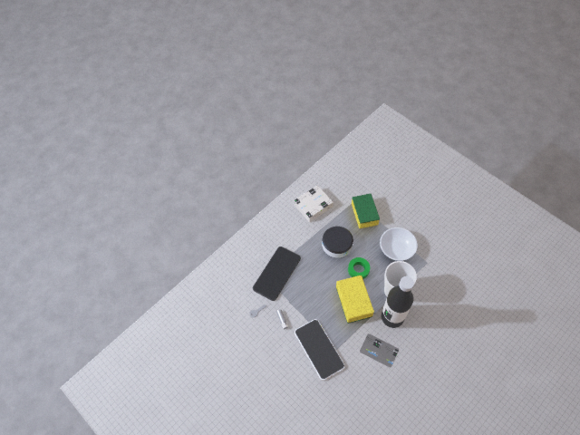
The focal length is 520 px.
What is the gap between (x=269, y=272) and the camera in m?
1.419

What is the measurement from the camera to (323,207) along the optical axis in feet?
4.897

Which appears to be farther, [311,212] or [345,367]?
[311,212]

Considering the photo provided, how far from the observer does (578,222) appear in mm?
2260

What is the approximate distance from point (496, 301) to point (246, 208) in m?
1.253

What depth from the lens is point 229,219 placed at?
2324mm

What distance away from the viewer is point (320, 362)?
129.4 cm

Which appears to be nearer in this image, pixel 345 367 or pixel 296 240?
pixel 345 367

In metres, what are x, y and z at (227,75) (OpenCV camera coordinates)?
(-0.332, -0.747, 2.756)

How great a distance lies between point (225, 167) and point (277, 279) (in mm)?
1165

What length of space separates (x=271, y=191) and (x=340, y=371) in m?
1.227

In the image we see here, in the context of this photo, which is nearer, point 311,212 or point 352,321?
point 352,321

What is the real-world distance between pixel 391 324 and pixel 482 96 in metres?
1.727

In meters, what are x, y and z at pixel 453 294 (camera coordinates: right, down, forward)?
(0.432, 0.205, 1.379)

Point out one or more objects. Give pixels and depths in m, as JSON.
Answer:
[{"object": "bowl", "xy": [398, 244], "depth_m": 1.452}, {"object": "sponge", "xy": [365, 210], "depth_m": 1.472}, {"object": "box", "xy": [313, 203], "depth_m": 1.500}]

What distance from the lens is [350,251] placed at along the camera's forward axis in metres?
1.442

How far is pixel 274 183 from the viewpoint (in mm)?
2411

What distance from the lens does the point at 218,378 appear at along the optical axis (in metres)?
1.293
